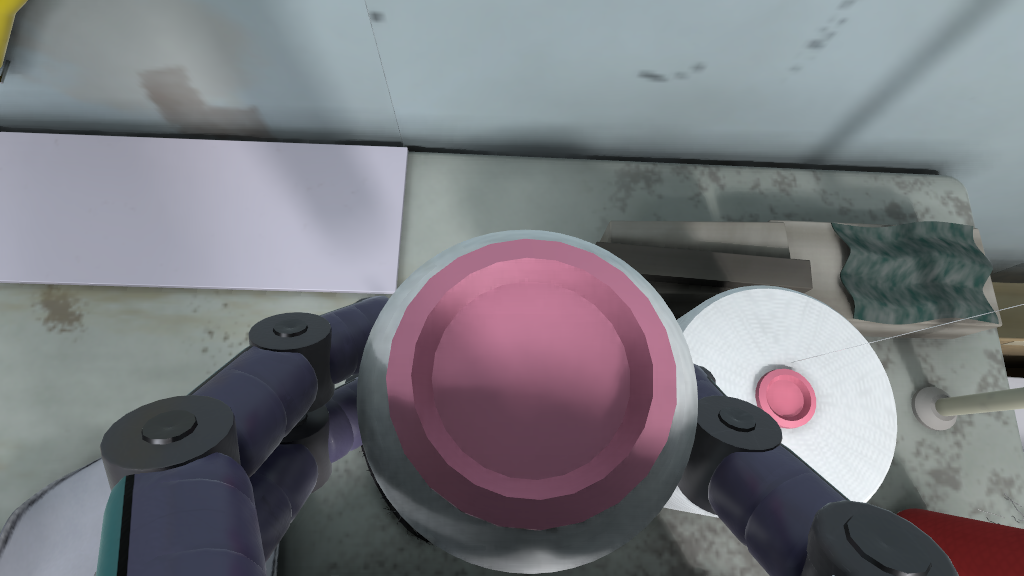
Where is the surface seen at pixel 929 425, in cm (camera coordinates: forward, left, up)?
(45.9, -34.7, -11.4)

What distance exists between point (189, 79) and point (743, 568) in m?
0.587

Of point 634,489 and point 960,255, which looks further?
point 960,255

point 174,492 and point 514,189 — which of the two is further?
point 514,189

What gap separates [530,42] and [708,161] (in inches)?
9.57

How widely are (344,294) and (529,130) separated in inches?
8.77

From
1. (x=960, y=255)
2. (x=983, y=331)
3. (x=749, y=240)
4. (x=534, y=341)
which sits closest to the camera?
(x=534, y=341)

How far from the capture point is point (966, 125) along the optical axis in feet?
1.593

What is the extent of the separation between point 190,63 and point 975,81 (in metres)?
0.614

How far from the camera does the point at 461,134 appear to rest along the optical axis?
518 millimetres

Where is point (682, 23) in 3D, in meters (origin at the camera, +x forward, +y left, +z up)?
(0.381, -0.118, 0.183)

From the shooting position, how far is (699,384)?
0.280ft

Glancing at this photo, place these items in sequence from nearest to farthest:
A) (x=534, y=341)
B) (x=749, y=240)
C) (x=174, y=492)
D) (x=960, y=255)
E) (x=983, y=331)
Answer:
(x=174, y=492)
(x=534, y=341)
(x=749, y=240)
(x=960, y=255)
(x=983, y=331)

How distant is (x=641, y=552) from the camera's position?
16.74 inches

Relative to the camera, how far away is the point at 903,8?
364 mm

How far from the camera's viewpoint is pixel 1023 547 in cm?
32.4

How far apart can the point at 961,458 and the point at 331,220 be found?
570mm

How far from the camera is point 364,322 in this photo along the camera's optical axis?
8.2cm

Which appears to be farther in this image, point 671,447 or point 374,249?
point 374,249

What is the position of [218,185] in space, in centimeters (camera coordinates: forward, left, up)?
(49.5, 26.3, 9.2)

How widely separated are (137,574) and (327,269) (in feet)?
1.495

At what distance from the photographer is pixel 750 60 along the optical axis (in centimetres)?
41.4

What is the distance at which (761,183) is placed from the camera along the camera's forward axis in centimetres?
52.6
